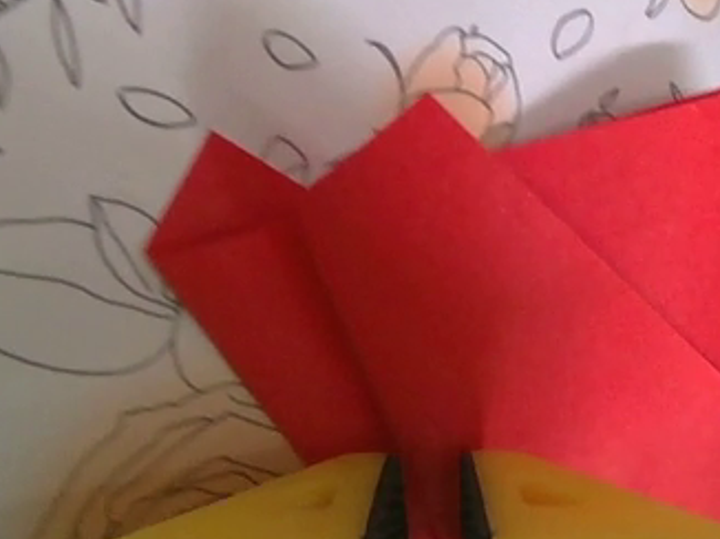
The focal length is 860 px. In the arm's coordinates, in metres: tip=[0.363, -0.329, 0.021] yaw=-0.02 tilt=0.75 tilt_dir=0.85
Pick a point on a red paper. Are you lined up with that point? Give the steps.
Red paper: pixel (559, 301)
Where the gripper would land if it went straight down: (427, 485)
Offset right in the picture ≈ 0.018 m
Offset up in the picture ≈ 0.019 m
Picture right, in the arm's axes = (cos(yaw), sin(yaw)) = (cos(-0.02), sin(-0.02)) = (1.000, -0.020)
Picture up, in the arm's axes = (-sin(yaw), cos(yaw)) = (0.020, 1.000)
Move = offset right × picture right + offset up × picture up = 0.018 × (1.000, -0.020) + 0.019 × (0.020, 1.000) = (0.018, 0.019) m
Target = tip + move = (0.363, -0.329) + (0.018, 0.019) = (0.381, -0.310) m
Distance to move = √(0.018² + 0.019²) = 0.026 m
Lined up (within 0.02 m)? 0.026 ≥ 0.02, so no
